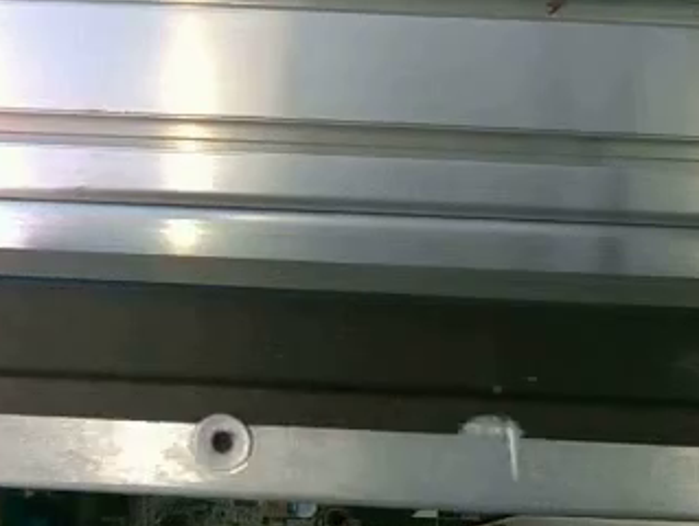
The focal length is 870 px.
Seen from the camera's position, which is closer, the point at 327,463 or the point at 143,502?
the point at 327,463

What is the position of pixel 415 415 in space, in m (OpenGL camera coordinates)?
(0.006, -0.013, -0.074)

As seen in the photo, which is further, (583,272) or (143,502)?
(583,272)

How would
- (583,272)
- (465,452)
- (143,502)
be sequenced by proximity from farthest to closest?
(583,272) → (143,502) → (465,452)

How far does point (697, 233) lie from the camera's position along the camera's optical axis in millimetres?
248

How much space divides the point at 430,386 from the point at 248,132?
0.18 metres

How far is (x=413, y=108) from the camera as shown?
0.25 meters

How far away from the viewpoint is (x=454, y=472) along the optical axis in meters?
0.07

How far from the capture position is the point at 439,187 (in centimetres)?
25.0

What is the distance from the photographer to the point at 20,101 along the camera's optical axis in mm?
244

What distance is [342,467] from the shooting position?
0.07 meters

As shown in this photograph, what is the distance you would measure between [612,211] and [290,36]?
105mm

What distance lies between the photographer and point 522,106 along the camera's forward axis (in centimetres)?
24.6

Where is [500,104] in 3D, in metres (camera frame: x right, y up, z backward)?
(0.043, 0.045, -0.246)

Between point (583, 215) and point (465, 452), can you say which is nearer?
point (465, 452)

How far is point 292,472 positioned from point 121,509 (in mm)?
172

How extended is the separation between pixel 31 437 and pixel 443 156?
187 millimetres

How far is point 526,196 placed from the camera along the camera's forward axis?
0.820 ft

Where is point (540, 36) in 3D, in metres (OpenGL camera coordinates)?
(0.054, 0.064, -0.245)

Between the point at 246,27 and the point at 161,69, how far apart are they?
0.03 meters

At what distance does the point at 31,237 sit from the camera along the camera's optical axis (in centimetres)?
24.9

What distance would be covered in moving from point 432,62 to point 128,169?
0.09 metres

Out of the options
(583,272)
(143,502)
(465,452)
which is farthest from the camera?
(583,272)
